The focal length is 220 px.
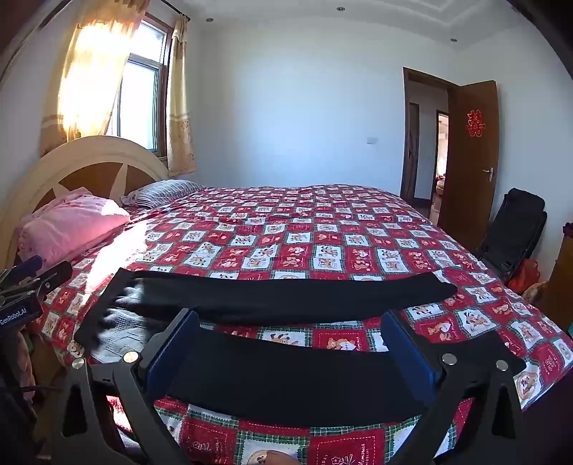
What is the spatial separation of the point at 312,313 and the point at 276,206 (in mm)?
796

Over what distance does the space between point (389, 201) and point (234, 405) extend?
4.076 ft

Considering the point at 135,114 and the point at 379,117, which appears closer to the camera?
the point at 135,114

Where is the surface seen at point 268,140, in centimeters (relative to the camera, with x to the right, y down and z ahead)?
(-23.4, -119.3, 228.0)

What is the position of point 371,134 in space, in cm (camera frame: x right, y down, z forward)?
(95.0, -128.3, 216.1)

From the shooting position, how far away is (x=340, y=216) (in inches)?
38.32

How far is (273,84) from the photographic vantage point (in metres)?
1.980

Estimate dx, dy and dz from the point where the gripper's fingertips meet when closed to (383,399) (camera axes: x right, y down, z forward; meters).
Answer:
(0.131, 0.177, 0.102)

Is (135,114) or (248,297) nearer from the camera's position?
(248,297)

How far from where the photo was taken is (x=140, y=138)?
60.10 inches

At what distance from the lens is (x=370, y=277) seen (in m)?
0.531

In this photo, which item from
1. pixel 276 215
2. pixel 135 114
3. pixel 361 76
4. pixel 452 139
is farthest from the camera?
pixel 452 139

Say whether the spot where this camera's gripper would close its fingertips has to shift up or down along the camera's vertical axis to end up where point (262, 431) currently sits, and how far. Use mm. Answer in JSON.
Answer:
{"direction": "down", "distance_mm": 209}

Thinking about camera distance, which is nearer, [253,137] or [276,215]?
[276,215]

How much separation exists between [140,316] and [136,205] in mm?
1178

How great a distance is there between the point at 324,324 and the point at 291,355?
0.095 m

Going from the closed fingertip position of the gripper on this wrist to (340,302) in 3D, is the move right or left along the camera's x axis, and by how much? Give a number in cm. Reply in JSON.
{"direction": "right", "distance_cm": 10.2}

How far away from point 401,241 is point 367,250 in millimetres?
169

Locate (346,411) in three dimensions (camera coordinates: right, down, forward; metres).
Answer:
(0.077, 0.220, 0.226)

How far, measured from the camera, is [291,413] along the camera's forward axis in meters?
0.231

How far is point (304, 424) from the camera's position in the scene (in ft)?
0.711

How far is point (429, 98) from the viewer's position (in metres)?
2.916

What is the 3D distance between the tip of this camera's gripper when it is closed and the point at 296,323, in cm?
27.7

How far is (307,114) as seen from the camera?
213.2cm

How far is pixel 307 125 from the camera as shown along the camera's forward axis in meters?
2.181

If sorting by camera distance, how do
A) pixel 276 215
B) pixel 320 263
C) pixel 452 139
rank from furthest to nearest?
pixel 452 139
pixel 276 215
pixel 320 263

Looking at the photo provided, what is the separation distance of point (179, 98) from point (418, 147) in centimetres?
400.8
